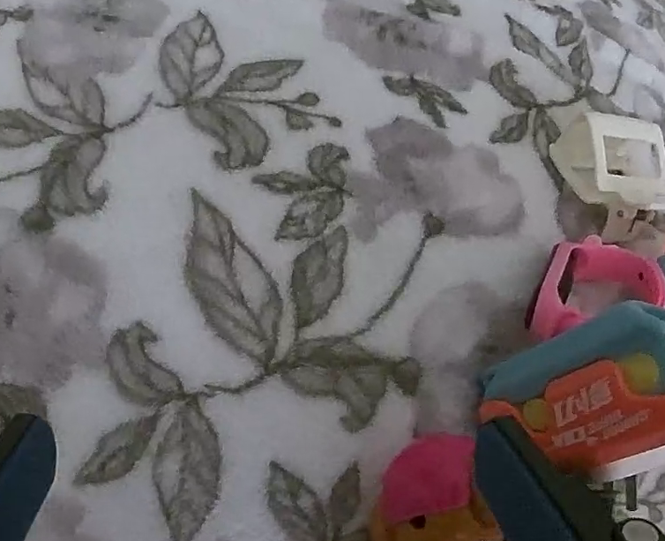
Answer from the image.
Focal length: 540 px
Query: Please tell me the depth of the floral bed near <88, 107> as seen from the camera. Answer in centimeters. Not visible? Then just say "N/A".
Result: Around 17.8 cm.
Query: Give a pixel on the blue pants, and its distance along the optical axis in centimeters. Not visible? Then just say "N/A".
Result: N/A
